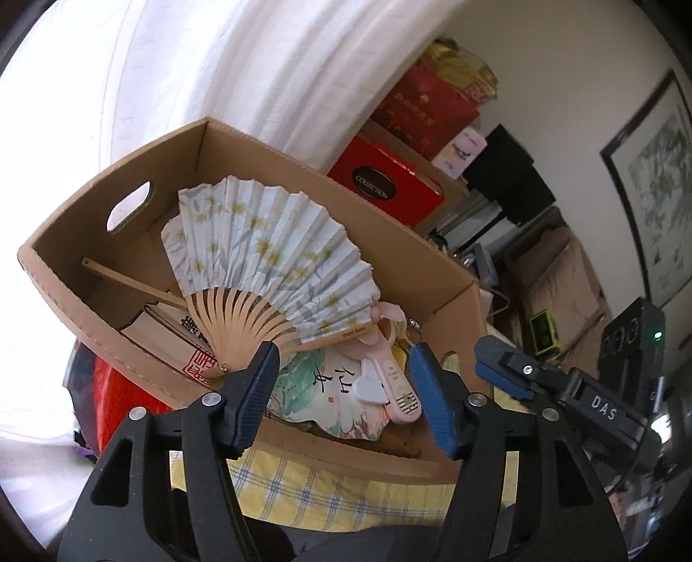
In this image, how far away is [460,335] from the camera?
11.40 inches

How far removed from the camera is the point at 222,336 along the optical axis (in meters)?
0.191

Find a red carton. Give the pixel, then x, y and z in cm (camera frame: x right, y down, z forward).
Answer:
(385,186), at (9.9, -22.6, 60.8)

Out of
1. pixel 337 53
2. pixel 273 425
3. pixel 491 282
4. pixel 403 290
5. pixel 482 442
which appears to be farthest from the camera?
pixel 491 282

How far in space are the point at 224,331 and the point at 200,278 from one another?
49 mm

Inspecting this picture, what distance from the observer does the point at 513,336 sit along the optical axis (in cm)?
78.9

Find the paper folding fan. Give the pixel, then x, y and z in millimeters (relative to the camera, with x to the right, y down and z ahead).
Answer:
(268, 255), at (-67, -23, 231)

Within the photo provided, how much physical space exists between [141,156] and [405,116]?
1.968 feet

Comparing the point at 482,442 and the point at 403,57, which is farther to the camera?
the point at 403,57

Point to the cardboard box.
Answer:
(61,281)

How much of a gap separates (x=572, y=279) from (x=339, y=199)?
3.836 feet

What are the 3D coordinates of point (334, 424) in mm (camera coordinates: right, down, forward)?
(-8, 123, 206)

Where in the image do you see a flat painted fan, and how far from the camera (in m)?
(329, 389), 0.229 m

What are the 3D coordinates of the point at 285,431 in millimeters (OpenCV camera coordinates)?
(-29, 74, 115)

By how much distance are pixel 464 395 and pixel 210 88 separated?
30.8 centimetres

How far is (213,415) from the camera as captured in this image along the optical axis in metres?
0.067

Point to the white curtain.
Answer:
[216,65]

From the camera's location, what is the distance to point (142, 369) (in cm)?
9.4

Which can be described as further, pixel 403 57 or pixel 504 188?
pixel 504 188

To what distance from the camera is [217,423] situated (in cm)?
6.7

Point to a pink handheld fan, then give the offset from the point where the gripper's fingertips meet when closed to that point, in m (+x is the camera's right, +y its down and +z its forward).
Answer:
(389,368), offset (0.046, 0.052, 0.126)

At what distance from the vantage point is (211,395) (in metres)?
0.074

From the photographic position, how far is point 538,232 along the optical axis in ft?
3.303
